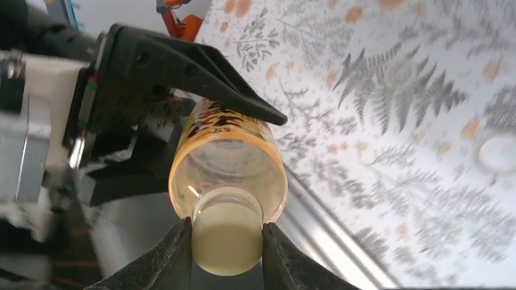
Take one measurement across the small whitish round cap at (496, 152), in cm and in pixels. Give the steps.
True size: about 3.7 cm
Endpoints: (496, 134), (496, 173)
Size in the image = 173 - 134 = 39 px
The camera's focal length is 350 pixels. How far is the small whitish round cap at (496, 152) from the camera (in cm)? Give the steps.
Depth = focal length * true size / size in the image = 350 * 3.7 / 39 = 33.2 cm
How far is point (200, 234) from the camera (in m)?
0.135
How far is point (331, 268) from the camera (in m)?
0.440
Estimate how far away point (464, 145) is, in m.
0.341
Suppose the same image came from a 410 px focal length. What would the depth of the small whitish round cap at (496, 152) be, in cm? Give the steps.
Depth = focal length * true size / size in the image = 410 * 3.7 / 39 = 38.9 cm
